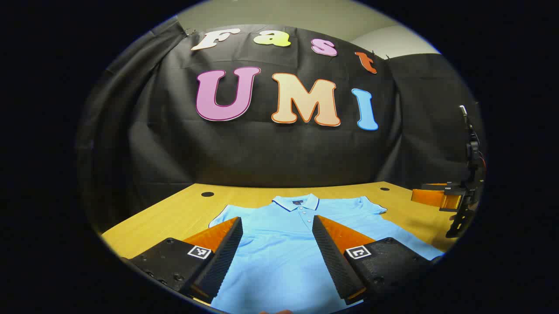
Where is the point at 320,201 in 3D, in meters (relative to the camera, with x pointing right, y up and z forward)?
(0.142, -0.160, 0.443)

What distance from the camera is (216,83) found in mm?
508

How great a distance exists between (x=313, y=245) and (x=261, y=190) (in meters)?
0.370

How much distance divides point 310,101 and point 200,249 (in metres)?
0.674

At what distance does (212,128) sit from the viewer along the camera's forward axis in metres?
0.555

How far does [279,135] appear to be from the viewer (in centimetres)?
59.5

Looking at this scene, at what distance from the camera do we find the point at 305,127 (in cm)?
60.0

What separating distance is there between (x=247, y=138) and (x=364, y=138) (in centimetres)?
58.5

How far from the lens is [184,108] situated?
508mm

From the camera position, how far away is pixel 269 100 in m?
0.567

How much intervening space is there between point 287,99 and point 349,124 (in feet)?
1.088

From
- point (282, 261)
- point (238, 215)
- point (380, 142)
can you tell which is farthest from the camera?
point (380, 142)

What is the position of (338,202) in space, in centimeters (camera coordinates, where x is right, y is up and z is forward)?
(20.3, -16.4, 42.4)

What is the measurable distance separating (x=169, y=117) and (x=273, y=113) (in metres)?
0.517

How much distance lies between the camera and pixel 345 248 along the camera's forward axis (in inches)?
2.80

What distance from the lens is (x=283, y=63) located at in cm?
54.8

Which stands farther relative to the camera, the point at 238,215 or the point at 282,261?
the point at 238,215

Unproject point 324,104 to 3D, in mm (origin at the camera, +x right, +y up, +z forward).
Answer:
(219, 304, 593)

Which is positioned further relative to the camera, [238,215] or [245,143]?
[245,143]

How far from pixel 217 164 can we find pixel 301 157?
380 mm

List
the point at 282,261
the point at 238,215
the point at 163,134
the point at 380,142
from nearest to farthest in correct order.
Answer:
the point at 282,261, the point at 238,215, the point at 163,134, the point at 380,142

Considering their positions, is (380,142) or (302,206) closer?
(302,206)

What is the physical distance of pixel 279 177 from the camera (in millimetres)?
616
